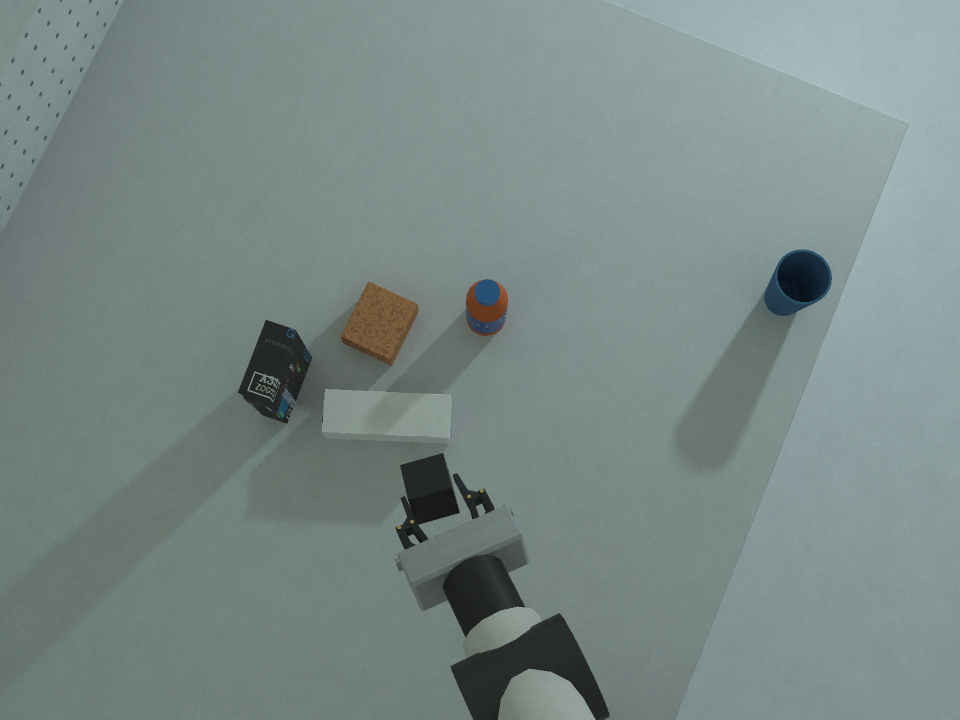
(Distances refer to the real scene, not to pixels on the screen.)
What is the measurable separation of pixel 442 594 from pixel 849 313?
148.2 cm

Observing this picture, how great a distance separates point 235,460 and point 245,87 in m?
0.497

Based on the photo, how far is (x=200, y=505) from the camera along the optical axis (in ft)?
5.410

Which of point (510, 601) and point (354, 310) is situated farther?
point (354, 310)

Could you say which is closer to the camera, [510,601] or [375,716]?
[510,601]

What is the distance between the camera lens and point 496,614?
50.71 inches

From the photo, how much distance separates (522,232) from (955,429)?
4.062 ft

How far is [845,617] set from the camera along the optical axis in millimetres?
2485

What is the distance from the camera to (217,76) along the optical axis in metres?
1.758

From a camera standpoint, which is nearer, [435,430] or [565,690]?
[565,690]

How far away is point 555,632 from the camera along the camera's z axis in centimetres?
125.1

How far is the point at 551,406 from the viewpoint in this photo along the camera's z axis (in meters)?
1.677

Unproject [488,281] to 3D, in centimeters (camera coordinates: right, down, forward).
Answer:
(1.0, -9.3, 157.0)

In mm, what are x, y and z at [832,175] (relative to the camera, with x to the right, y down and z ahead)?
(464, -243, 1739)

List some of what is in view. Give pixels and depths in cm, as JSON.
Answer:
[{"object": "cube", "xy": [429, 488], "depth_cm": 142.1}, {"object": "bottle", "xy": [486, 307], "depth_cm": 158.4}]

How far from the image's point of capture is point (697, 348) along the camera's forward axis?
5.554 feet

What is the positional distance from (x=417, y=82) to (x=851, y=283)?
119.9cm

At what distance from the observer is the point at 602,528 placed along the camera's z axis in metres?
1.648
